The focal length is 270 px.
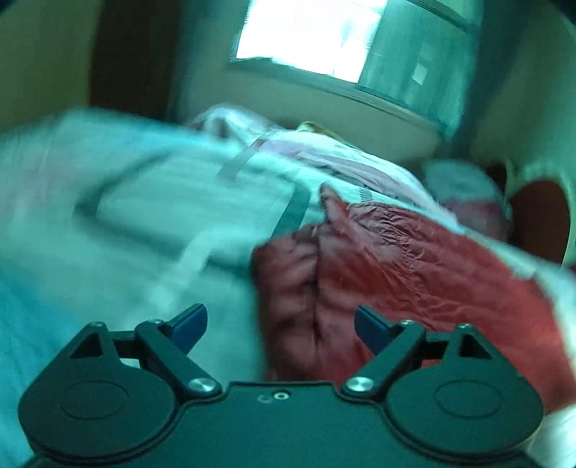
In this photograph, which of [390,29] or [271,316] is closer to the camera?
[271,316]

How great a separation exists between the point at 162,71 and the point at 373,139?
5.012 ft

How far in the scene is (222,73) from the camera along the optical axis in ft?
4.788

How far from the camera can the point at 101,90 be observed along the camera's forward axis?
1474mm

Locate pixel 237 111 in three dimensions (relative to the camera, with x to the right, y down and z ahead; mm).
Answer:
(-194, -564, 1019)

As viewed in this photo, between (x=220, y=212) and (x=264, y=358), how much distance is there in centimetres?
18.4

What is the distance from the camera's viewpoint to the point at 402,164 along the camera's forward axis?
5.438 feet

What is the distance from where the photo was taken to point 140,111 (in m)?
1.574

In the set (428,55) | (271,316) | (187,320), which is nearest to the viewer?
(187,320)

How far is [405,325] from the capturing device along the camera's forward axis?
9.7 cm

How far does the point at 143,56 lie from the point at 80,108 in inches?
29.29

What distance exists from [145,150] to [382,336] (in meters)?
0.443

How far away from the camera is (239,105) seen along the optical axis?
157.2 cm

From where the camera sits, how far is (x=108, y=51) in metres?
1.292

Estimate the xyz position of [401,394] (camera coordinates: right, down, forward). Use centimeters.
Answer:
(2.9, 3.7, 5.4)

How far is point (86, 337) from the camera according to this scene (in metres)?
0.073

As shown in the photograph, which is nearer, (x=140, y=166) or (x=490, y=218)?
(x=140, y=166)

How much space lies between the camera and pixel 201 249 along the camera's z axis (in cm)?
24.9

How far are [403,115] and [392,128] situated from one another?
0.128 m

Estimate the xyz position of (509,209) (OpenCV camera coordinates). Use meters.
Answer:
(1.287, -0.204, 1.106)

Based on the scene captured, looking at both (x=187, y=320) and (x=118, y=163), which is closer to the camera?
(x=187, y=320)

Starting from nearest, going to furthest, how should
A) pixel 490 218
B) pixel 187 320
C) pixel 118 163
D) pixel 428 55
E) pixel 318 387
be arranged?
pixel 318 387 < pixel 187 320 < pixel 118 163 < pixel 490 218 < pixel 428 55

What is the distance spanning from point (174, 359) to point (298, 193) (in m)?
0.348
